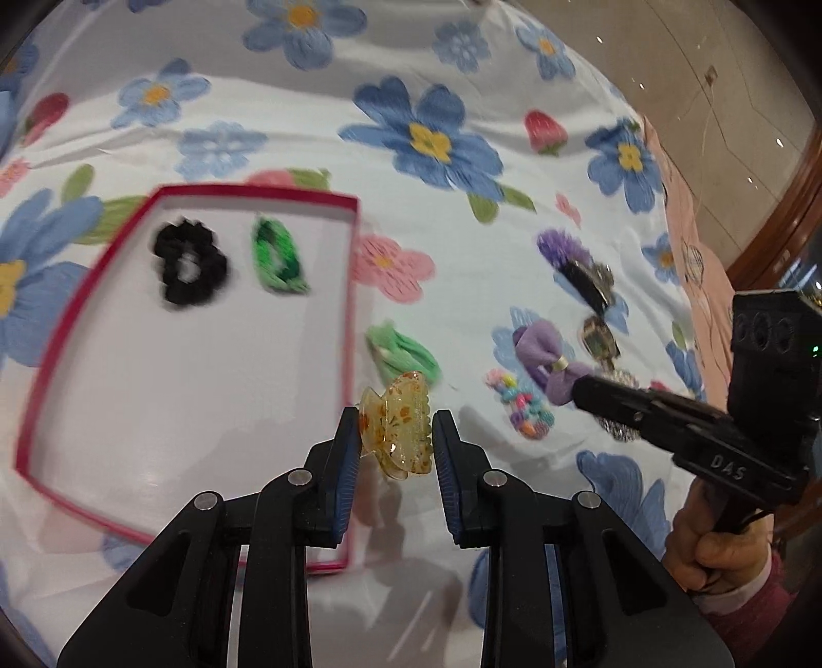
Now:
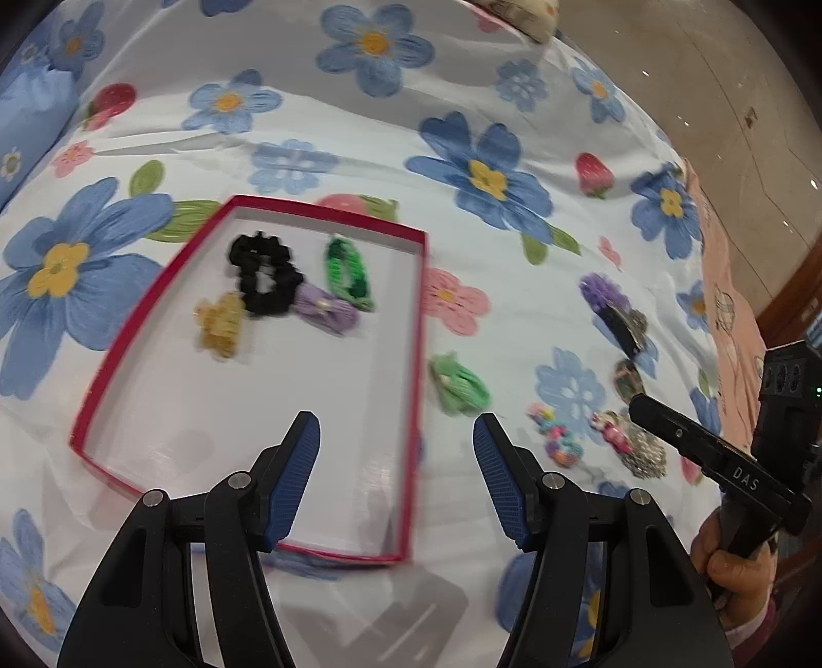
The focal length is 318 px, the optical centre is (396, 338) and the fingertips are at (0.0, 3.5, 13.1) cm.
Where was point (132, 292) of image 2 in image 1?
[63, 300]
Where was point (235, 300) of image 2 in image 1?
[161, 293]
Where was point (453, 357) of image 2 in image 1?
[391, 326]
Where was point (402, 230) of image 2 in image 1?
[332, 199]
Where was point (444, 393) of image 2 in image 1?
[384, 368]
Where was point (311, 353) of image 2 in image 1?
[238, 339]
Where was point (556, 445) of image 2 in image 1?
[523, 415]
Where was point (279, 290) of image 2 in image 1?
[203, 276]
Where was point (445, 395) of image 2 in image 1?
[386, 371]
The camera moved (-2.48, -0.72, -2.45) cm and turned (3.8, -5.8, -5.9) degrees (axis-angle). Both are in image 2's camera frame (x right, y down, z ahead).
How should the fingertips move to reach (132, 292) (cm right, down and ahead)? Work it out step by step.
Same point in image 1: (63, 300)
Lens distortion: too large to triangulate
Depth ≈ 19.6 cm
Right of the camera ≈ -22.1 cm
Down from the camera ≈ -3.9 cm
From the fingertips = (right, down, depth) - fingertips = (-22.1, -3.9, 19.6) - (0.0, 3.5, 13.1) = (-22.1, -7.4, 6.5) cm
Between the fingers? no
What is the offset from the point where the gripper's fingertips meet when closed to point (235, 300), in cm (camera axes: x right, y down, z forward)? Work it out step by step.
Same point in image 1: (161, 293)
Lens distortion: too large to triangulate
Depth ≈ 20.8 cm
Right of the camera ≈ -11.6 cm
Down from the camera ≈ -2.7 cm
From the fingertips = (right, down, depth) - fingertips = (-11.6, -2.7, 20.8) - (0.0, 3.5, 13.1) = (-11.6, -6.2, 7.7) cm
Between the fingers? no
